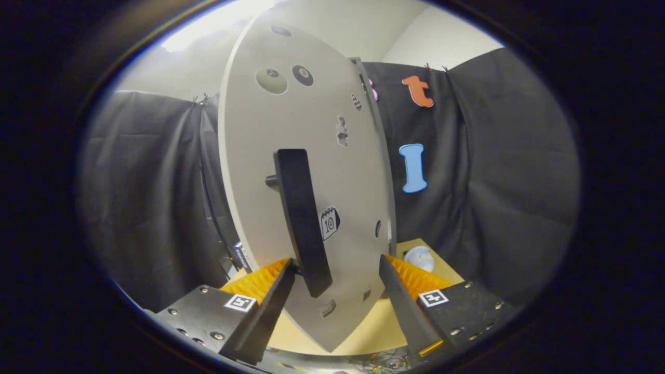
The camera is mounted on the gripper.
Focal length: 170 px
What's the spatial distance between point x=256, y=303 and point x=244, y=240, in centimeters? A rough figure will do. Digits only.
6
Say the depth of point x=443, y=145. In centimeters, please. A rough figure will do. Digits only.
89
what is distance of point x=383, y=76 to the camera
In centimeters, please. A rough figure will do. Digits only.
80
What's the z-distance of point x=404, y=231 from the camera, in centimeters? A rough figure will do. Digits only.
99
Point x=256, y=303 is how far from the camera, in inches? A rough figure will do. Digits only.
3
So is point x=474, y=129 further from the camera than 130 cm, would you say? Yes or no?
No
